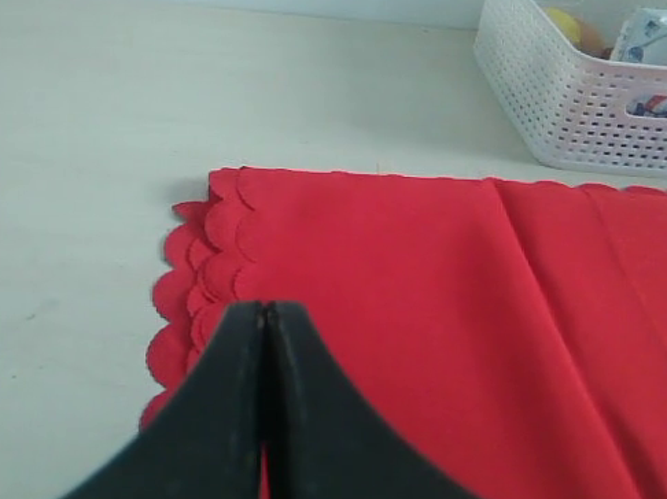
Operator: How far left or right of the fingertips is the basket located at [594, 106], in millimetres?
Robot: right by 223 mm
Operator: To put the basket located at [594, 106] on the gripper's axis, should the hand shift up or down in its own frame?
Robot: down
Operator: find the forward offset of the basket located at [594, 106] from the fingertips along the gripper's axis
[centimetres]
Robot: about 34.4 cm
